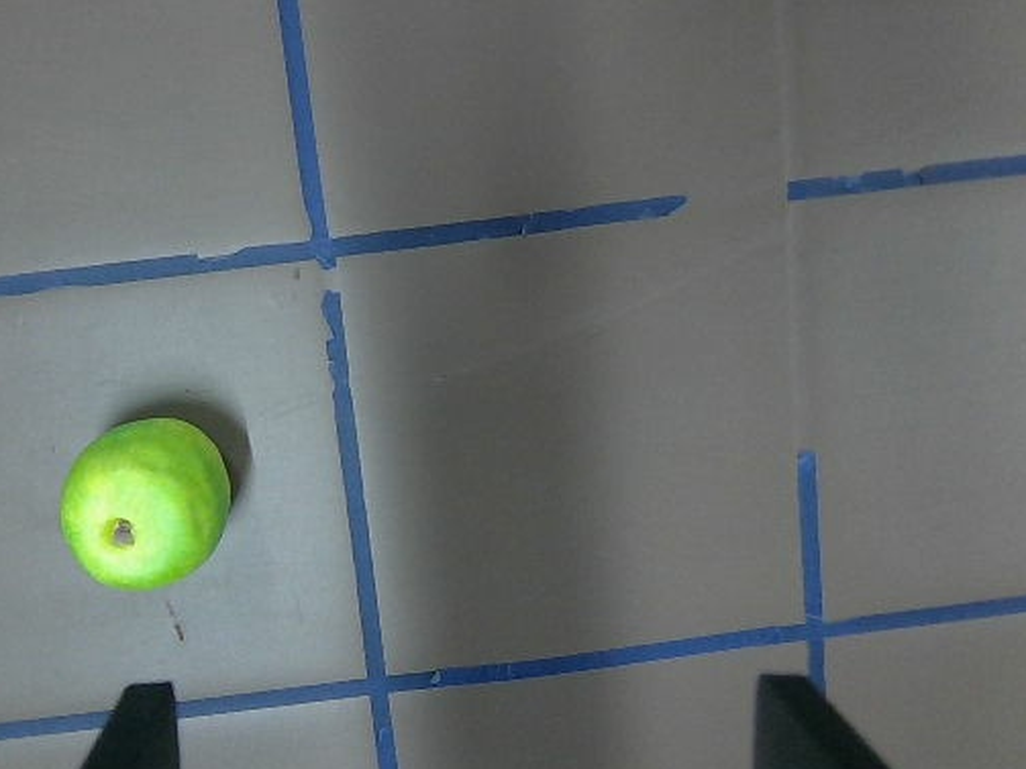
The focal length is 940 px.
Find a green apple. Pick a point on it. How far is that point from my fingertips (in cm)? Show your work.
Where the fingertips would meet: pixel (460, 697), depth ~ 16.0 cm
Green apple: pixel (147, 492), depth ~ 43.0 cm
Ahead = object depth - fingertip depth = 43.0 - 16.0 = 27.0 cm
Right of the fingertips ~ -12.2 cm
Down from the fingertips ~ 0.5 cm
Distance = sqrt(ahead**2 + right**2 + down**2) = sqrt(27.0**2 + (-12.2)**2 + 0.5**2) = 29.6 cm
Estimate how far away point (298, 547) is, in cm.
49.9
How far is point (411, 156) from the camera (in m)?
0.466
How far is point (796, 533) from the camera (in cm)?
50.6
